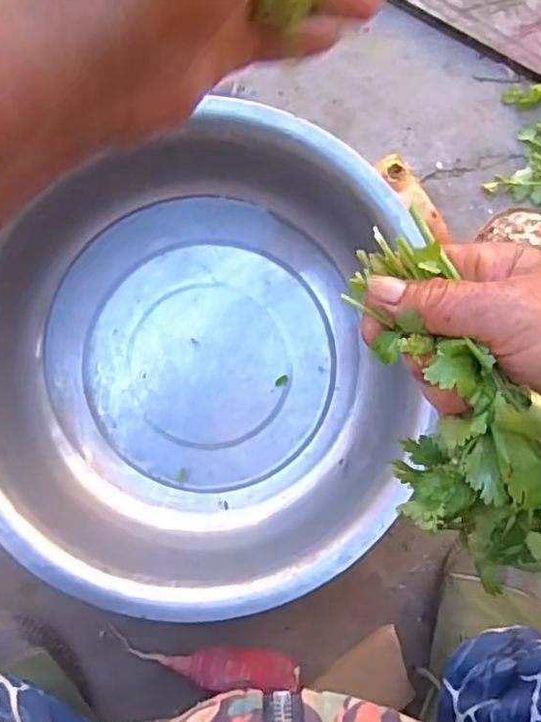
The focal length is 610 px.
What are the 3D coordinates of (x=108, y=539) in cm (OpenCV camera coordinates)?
(-11.7, 13.0, 44.4)

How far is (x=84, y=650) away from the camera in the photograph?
49.8 centimetres

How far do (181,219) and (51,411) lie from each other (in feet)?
0.61

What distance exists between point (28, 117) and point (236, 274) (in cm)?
35.0

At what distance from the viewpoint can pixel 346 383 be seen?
488 millimetres

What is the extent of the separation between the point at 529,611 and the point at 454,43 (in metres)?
0.47

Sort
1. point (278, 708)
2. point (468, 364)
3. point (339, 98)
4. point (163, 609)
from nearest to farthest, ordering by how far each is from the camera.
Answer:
1. point (278, 708)
2. point (468, 364)
3. point (163, 609)
4. point (339, 98)

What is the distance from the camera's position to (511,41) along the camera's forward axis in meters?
0.52

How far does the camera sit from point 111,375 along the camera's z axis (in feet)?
1.66

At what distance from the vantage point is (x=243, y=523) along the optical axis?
1.565 ft

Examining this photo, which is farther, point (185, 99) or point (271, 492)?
point (271, 492)

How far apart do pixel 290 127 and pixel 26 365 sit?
0.858 feet

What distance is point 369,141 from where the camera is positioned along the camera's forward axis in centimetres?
52.3

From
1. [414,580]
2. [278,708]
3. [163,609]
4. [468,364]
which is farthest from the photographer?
[414,580]

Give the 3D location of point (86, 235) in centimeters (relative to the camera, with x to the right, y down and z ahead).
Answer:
(-14.3, -9.7, 48.4)

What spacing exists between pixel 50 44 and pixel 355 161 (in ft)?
0.93

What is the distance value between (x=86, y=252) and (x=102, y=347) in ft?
0.25

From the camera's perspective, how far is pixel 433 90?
530 millimetres

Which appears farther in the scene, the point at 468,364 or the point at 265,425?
the point at 265,425

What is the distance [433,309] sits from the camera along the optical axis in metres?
0.24

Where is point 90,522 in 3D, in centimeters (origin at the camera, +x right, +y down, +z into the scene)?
(-13.2, 11.9, 45.2)

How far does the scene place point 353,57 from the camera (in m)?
0.54

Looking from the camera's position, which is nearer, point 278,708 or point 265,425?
point 278,708
